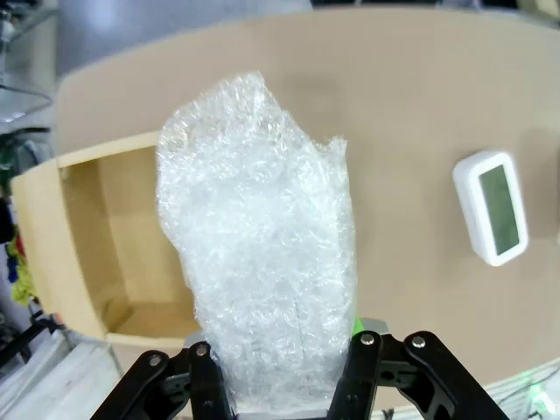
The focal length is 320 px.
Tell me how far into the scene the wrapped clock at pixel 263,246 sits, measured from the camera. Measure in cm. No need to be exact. 9 cm
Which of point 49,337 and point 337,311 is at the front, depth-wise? point 337,311
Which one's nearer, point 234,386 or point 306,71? point 234,386
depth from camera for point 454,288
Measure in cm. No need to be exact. 39 cm
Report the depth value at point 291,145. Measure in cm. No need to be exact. 9 cm
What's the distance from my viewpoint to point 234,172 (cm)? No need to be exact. 9 cm
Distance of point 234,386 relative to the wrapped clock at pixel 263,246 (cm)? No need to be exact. 6 cm
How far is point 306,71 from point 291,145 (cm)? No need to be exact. 30 cm
